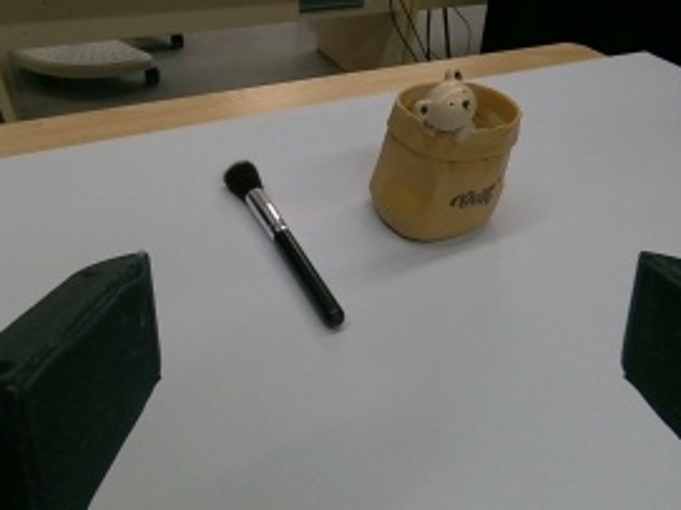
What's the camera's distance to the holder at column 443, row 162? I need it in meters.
0.309

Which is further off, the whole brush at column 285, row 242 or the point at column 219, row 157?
point at column 219, row 157

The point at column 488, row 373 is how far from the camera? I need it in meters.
0.271

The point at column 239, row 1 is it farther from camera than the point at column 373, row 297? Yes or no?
yes

